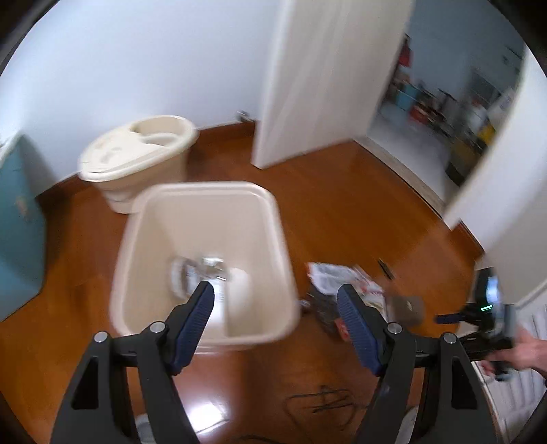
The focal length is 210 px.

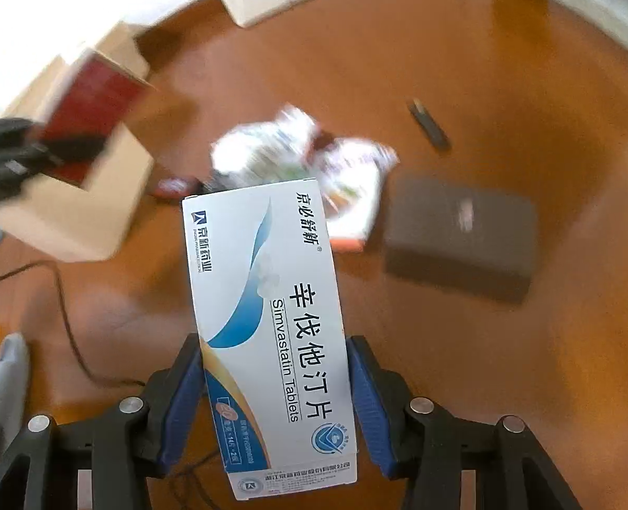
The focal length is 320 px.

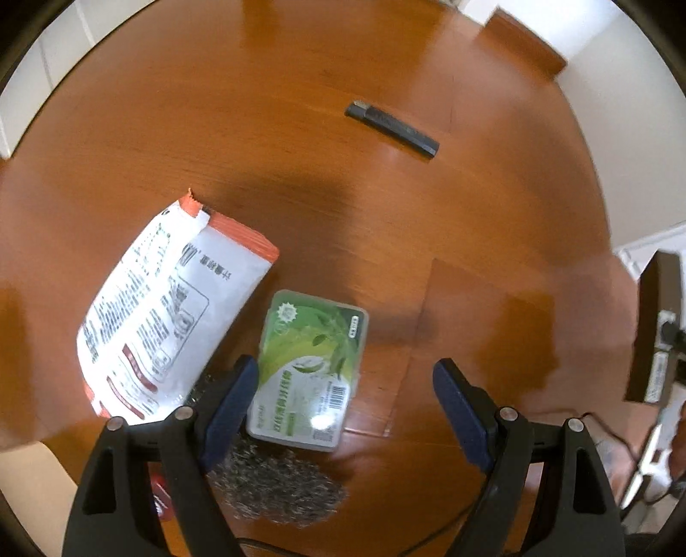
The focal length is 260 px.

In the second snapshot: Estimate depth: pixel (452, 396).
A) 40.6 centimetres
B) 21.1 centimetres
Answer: B
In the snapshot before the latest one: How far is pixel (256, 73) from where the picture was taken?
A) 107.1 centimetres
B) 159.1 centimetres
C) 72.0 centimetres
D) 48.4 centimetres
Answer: D
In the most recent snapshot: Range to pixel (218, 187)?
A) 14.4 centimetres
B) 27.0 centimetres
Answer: A
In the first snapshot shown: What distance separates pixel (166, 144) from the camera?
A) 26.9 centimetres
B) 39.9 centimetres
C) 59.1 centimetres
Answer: C
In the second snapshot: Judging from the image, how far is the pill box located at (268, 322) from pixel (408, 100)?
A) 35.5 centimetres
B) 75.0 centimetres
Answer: A
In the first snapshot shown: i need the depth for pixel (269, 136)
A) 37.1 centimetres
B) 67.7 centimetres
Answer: B
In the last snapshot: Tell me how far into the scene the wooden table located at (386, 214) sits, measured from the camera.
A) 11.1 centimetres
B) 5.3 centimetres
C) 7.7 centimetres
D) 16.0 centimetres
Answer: D
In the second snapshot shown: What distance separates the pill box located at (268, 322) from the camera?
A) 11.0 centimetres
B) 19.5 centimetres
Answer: A
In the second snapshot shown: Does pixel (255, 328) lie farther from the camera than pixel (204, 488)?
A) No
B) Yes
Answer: A
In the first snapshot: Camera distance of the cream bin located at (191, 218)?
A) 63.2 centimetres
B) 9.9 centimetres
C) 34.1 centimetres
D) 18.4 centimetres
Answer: C
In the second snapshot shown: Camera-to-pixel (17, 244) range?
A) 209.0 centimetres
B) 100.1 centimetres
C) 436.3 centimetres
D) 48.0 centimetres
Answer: D
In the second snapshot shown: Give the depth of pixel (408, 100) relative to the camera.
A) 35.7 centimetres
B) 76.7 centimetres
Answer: A
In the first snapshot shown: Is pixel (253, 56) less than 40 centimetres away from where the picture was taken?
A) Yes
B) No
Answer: B
